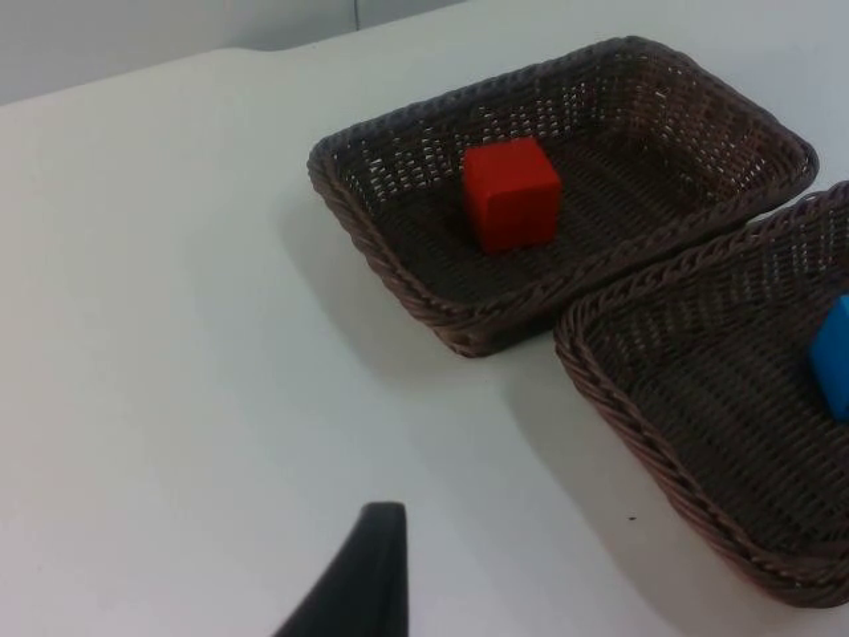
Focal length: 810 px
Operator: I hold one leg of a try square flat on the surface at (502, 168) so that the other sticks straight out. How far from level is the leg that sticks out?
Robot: 90 deg
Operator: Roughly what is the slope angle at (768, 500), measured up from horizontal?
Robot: 1 deg
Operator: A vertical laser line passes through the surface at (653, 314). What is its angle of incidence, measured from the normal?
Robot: 72 deg
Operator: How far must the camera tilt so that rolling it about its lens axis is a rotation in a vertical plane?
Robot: 48 deg
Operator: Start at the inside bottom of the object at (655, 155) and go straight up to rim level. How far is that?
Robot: 2.2 in
